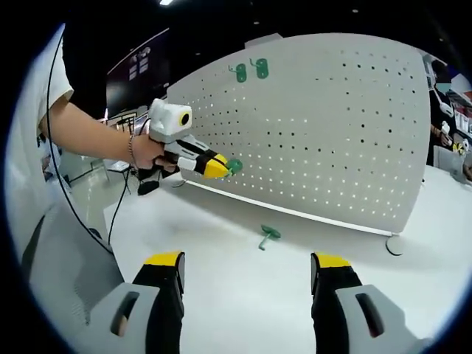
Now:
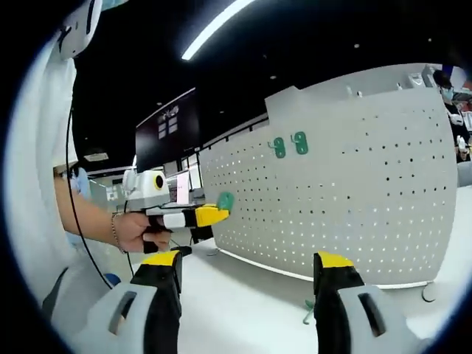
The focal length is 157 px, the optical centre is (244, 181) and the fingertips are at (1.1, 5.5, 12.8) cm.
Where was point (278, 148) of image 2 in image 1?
[239, 73]
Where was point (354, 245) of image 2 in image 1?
[323, 186]
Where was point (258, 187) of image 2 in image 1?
[219, 111]
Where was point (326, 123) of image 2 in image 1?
[290, 52]
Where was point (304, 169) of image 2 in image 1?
[266, 95]
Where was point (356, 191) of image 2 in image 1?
[326, 128]
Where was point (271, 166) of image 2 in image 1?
[232, 90]
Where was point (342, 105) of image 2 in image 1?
[314, 37]
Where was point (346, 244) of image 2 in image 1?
[315, 183]
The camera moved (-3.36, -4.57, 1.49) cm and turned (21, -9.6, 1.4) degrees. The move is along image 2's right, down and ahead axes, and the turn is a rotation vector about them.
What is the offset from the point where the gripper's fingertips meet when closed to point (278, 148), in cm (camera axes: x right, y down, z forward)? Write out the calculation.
In image 1: (239, 73)
Lens distortion: too large to triangulate
Depth ~ 32.2 cm
Right of the camera ~ 7.1 cm
Down from the camera ~ -6.9 cm
Offset = (right, down, depth) - fingertips = (7.1, -6.9, 32.2) - (1.1, 5.5, 12.8) = (6.0, -12.4, 19.4) cm
Between the fingers? no
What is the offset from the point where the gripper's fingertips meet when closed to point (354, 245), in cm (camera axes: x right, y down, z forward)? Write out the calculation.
In image 1: (323, 186)
Lens distortion: too large to triangulate
Depth ~ 22.3 cm
Right of the camera ~ 20.7 cm
Down from the camera ~ 12.3 cm
Offset = (right, down, depth) - fingertips = (20.7, 12.3, 22.3) - (1.1, 5.5, 12.8) = (19.6, 6.8, 9.5) cm
Between the fingers? no
